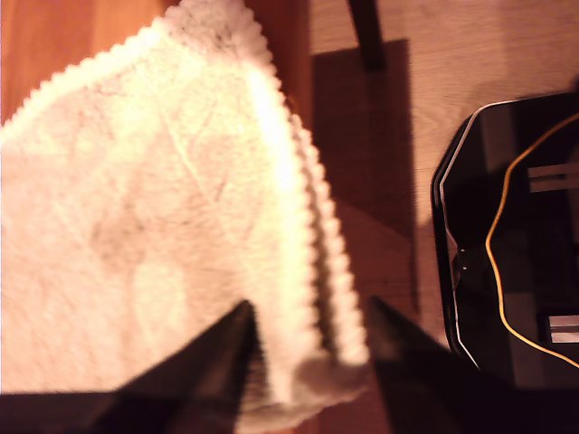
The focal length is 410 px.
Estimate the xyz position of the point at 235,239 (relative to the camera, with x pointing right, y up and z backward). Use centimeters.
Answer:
(-2.1, -0.5, -13.4)

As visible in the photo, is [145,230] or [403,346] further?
[145,230]

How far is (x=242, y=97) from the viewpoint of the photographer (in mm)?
137

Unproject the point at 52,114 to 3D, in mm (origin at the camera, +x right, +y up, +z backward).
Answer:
(-96, 43, -160)

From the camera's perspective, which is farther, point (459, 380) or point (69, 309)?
point (69, 309)

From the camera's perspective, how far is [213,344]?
10.0 cm

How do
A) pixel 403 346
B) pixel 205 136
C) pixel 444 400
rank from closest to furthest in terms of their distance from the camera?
pixel 444 400 → pixel 403 346 → pixel 205 136

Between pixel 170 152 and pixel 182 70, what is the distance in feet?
0.098

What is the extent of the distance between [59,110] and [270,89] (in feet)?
0.288

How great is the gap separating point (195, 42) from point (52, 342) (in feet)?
0.396

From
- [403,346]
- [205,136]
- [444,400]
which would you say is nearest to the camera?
[444,400]

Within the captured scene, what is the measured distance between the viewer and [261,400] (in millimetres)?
120

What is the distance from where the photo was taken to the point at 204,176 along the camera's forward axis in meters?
0.139

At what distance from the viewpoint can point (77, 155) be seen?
156 millimetres

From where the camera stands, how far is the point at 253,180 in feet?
0.431

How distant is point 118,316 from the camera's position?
0.146m

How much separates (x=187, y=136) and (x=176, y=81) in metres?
0.021

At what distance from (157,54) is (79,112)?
3.9 cm

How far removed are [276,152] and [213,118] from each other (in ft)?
0.094

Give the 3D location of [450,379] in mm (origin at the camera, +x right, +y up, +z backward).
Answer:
(30, -31, -82)

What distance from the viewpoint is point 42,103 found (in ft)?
0.531

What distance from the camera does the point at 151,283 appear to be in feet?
0.476
